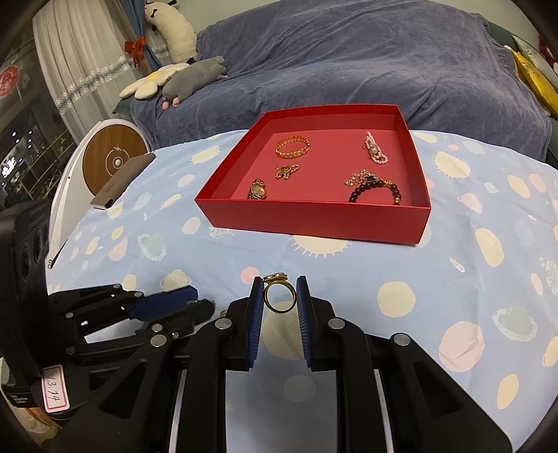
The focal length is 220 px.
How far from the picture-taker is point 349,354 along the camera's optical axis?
6.0 cm

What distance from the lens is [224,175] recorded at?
280 mm

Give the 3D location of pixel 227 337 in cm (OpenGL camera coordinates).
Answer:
(-1.9, -4.2, -7.3)

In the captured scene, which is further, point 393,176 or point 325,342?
point 393,176

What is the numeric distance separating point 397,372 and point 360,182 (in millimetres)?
232

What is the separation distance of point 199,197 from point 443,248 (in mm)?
272

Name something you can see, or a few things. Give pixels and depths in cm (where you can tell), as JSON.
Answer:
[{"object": "gold ring", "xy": [279, 297]}, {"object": "red cardboard tray", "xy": [314, 220], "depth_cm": 19.7}]

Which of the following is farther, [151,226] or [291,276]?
[151,226]

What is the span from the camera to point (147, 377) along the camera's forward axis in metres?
0.04

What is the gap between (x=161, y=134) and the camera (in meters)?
1.03

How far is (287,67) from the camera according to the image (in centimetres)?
90.1

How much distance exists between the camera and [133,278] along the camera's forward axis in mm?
242

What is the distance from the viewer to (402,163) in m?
0.25

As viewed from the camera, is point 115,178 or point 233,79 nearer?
point 115,178

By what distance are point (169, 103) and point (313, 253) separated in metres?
1.29

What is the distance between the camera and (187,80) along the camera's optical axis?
93.9 centimetres

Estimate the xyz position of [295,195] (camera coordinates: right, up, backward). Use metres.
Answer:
(0.021, 0.039, -0.268)

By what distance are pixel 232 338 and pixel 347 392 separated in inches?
1.84
